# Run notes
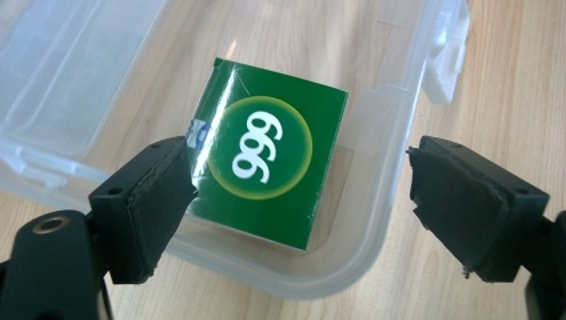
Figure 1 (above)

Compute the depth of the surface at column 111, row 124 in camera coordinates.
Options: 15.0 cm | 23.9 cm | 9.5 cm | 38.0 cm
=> 23.9 cm
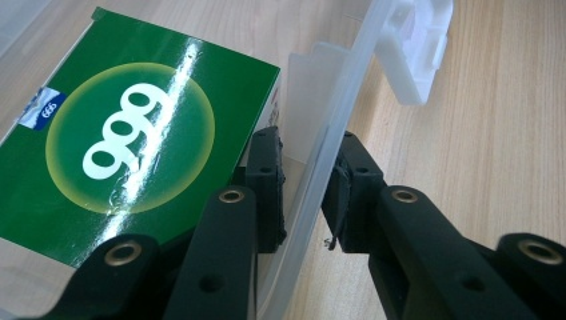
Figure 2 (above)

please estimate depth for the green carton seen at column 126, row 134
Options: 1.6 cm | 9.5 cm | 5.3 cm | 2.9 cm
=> 9.5 cm
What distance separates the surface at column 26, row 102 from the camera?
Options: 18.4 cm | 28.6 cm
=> 18.4 cm
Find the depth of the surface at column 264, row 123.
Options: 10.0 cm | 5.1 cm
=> 10.0 cm
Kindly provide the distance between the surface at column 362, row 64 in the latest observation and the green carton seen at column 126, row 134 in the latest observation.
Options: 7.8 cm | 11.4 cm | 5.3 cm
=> 7.8 cm
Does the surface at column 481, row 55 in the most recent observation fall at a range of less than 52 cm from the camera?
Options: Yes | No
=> Yes
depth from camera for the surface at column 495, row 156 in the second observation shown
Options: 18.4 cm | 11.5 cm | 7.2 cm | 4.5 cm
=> 18.4 cm
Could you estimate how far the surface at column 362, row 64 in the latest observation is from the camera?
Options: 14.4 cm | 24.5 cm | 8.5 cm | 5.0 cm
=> 8.5 cm
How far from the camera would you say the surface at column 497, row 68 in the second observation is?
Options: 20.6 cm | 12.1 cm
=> 20.6 cm
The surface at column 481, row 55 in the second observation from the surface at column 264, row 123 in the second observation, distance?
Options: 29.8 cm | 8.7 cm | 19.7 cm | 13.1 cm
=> 19.7 cm
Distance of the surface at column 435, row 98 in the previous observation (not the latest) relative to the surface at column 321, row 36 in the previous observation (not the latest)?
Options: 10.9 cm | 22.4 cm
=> 10.9 cm
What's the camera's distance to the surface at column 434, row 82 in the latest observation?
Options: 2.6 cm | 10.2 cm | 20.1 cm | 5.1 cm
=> 20.1 cm
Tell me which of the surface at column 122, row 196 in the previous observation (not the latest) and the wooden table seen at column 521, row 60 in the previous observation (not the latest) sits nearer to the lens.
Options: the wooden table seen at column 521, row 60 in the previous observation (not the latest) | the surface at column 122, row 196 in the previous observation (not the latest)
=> the surface at column 122, row 196 in the previous observation (not the latest)
